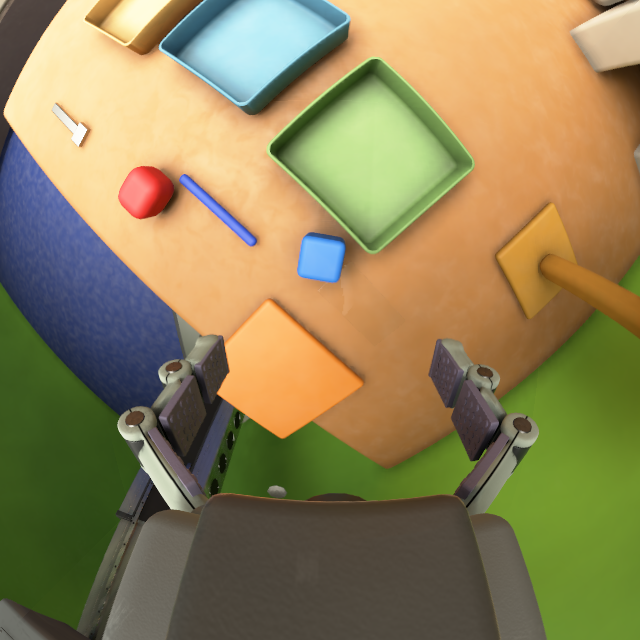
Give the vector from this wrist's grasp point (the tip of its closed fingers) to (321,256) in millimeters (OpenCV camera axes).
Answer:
(-3, -87, 163)

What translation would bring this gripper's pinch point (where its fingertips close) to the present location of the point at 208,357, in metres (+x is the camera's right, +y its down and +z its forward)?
(-0.055, -0.001, -0.021)

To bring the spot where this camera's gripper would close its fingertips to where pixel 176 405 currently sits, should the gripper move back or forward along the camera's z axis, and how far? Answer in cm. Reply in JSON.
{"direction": "back", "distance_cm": 5.0}

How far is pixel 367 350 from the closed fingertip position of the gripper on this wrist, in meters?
0.28

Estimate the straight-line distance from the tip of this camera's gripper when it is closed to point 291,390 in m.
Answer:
0.31

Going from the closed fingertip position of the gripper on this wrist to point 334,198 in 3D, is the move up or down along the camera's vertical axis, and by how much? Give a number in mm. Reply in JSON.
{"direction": "up", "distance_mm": 164}

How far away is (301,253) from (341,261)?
0.148 ft

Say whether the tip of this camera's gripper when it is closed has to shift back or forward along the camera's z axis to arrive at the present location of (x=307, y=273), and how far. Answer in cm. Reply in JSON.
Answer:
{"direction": "forward", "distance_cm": 17.2}

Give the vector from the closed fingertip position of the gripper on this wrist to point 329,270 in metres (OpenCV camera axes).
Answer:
(0.006, -0.073, 0.169)

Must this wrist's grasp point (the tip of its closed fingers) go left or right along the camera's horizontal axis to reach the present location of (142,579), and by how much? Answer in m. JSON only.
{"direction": "left", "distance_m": 0.035}

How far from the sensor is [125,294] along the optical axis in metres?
1.19

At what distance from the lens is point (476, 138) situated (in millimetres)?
272

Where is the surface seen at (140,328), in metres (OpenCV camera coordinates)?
(-0.952, 0.045, 1.278)

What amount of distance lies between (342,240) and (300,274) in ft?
0.20

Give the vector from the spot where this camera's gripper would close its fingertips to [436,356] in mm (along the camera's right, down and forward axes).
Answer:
(53, 0, -7)

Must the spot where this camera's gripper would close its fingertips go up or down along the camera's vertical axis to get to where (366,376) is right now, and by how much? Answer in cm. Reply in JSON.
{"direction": "down", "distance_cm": 7.1}

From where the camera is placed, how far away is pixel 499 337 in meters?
0.40

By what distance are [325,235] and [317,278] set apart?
5.4cm

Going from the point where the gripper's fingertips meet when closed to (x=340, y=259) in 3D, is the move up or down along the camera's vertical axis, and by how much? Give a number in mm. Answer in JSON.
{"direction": "up", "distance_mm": 84}

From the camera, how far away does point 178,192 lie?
0.32 m
